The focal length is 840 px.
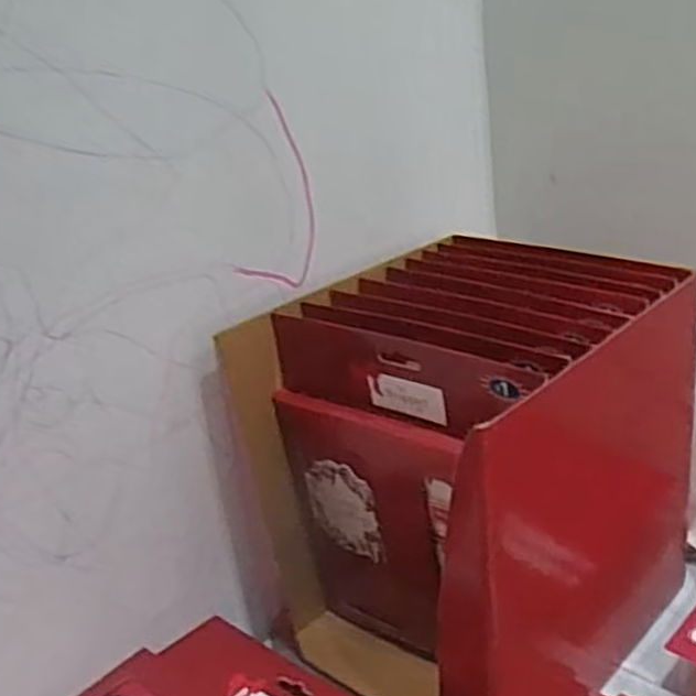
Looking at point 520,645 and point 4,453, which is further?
point 520,645

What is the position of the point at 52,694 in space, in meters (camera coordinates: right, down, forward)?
(-0.169, 0.201, 0.506)

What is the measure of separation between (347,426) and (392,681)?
16.8 centimetres

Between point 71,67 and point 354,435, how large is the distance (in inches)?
10.49

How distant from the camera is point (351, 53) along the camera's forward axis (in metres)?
0.58

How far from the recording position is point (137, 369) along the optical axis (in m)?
0.51

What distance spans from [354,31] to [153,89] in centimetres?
16.3

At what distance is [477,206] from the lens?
0.68m

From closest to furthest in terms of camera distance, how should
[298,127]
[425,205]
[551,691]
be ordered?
[551,691], [298,127], [425,205]

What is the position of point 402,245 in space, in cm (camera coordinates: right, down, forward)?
(4.2, -7.7, 63.3)

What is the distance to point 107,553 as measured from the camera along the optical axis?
1.683 ft

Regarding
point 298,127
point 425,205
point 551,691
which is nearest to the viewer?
point 551,691

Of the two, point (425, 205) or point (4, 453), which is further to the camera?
point (425, 205)

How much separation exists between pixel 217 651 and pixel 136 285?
237mm

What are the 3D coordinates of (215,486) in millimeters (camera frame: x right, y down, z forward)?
(-85, 91, 564)

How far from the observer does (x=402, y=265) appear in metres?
0.61

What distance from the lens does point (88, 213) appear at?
47.2 centimetres

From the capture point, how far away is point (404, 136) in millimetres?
621

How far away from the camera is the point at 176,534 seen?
550 mm

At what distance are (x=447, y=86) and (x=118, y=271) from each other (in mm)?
293

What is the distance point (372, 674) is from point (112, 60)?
39.8 cm

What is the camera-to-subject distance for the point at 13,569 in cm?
47.6

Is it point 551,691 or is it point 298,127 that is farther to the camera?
point 298,127
